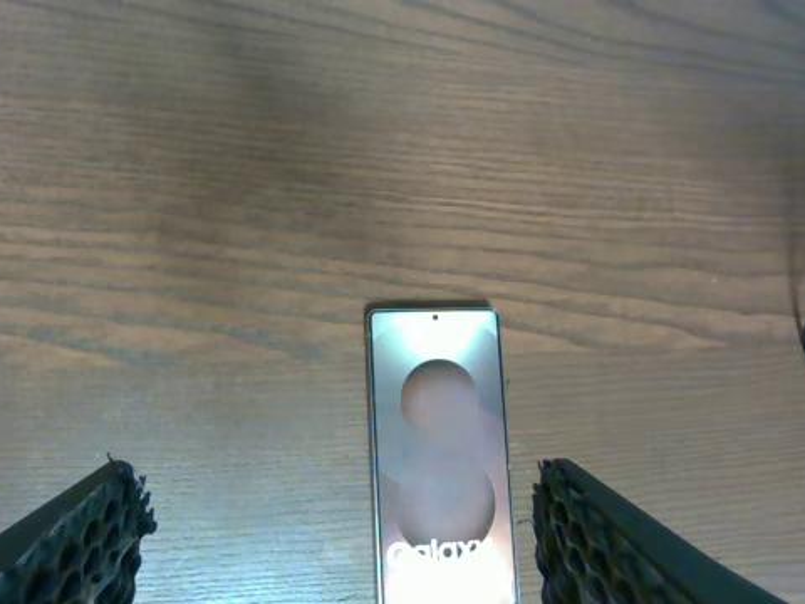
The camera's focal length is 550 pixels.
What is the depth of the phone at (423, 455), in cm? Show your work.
Real size ≈ 7.6 cm
Endpoints: (373, 458), (507, 452)
Size in the image = √((507 - 373)² + (458 - 452)²) = 134 px
Depth = focal length × real size / size in the image = 550 × 7.6 / 134 = 31.2 cm
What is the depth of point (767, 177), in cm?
38.1
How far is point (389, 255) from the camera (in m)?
0.312
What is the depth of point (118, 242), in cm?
28.2
